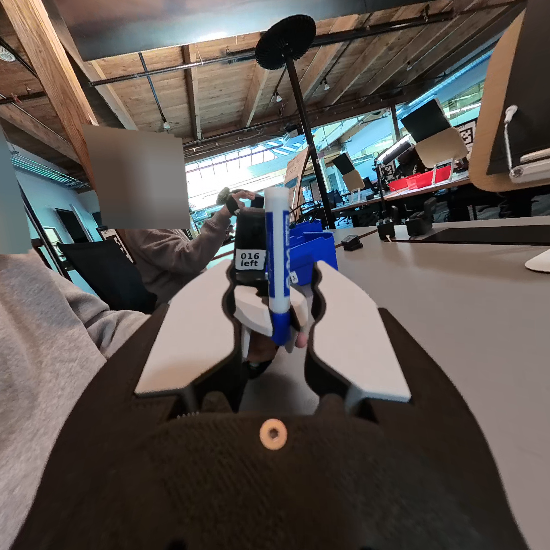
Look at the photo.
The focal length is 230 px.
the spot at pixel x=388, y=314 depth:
9.1 centimetres
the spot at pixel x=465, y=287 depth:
34.1 centimetres
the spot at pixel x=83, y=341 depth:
32.3 centimetres
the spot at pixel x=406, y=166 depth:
289.4 centimetres
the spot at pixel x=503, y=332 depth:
24.1 centimetres
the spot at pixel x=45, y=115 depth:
347.6 centimetres
